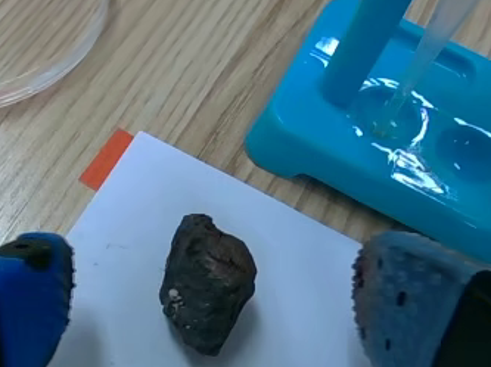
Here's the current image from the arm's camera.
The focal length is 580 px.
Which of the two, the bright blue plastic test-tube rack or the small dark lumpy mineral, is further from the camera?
It's the bright blue plastic test-tube rack.
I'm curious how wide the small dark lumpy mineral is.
I'd put it at 19 mm.
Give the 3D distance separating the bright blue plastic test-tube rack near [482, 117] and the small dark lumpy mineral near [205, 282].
That's roughly 87 mm.
